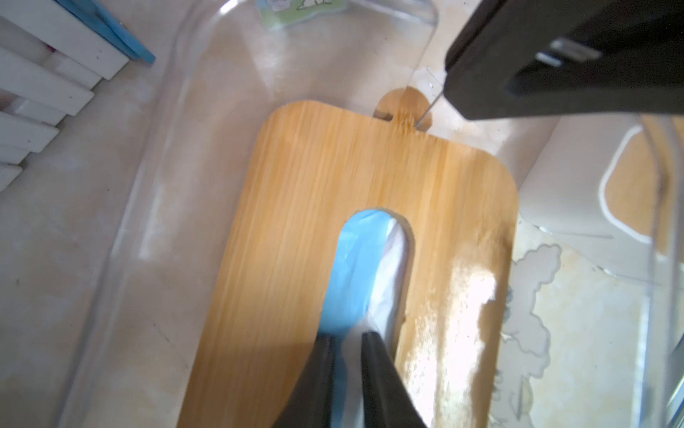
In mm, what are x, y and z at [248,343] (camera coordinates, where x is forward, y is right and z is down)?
(84, -34, 43)

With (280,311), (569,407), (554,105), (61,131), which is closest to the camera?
(554,105)

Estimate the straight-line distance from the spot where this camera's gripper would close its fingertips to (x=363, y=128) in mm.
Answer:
83

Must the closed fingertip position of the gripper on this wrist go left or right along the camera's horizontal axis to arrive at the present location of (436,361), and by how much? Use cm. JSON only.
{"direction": "right", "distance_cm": 3.5}

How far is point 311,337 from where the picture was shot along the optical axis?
0.087 m

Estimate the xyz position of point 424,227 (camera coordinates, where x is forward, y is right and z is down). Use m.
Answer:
(0.099, 0.032, 0.006)

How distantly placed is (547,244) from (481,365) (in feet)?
0.437

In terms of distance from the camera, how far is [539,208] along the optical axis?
6.64 inches

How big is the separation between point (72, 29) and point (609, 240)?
1.031 feet

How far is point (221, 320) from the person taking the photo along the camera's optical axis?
0.085 m

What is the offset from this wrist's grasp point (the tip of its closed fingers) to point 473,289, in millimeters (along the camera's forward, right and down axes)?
(3, 52, -21)

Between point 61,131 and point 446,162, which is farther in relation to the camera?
point 61,131

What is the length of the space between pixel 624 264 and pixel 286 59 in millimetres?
262

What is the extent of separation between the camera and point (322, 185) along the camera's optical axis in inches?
3.70

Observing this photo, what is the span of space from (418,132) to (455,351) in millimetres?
84

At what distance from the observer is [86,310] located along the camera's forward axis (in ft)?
0.517

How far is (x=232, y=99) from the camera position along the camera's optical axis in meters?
0.166

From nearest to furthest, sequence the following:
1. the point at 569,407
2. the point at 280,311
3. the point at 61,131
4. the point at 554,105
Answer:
the point at 554,105 → the point at 280,311 → the point at 61,131 → the point at 569,407

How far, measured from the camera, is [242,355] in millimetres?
83

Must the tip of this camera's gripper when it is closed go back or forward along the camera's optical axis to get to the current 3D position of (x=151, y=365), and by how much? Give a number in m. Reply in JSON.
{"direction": "forward", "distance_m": 0.065}

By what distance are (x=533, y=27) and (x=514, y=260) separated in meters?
0.167

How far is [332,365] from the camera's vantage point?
81 millimetres

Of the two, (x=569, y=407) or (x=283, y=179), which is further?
(x=569, y=407)

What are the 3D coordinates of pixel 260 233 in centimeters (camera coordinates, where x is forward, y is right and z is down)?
(9.0, -3.2, 0.7)

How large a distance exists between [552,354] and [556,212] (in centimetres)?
10.4

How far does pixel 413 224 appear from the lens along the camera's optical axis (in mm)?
99
